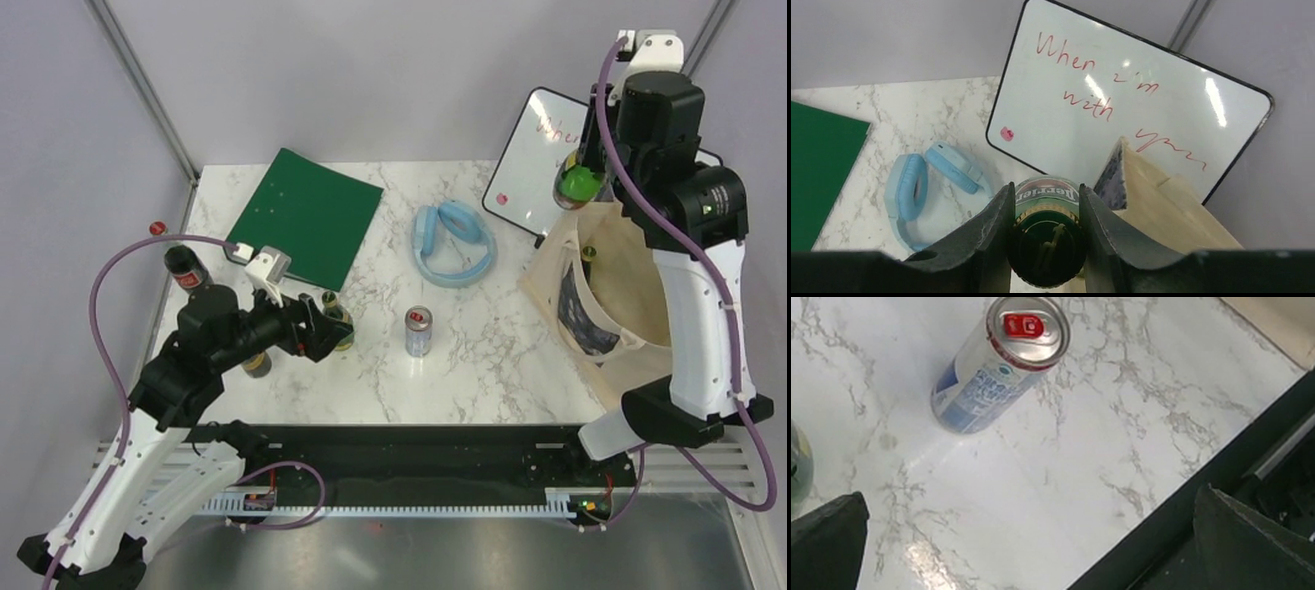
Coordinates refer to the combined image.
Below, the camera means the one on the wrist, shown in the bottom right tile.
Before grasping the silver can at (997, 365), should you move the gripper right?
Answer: No
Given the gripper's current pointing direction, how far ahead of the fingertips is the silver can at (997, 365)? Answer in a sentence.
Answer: The along-axis distance from the fingertips to the silver can at (997, 365) works out to 16.6 centimeters.
